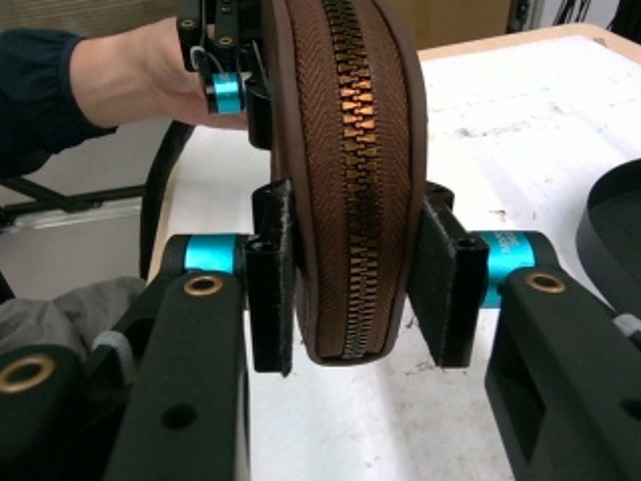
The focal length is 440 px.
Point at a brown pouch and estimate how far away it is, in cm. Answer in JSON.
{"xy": [341, 55], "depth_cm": 8.9}
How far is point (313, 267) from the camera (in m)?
0.099
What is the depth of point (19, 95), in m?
0.324
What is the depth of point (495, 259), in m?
0.088
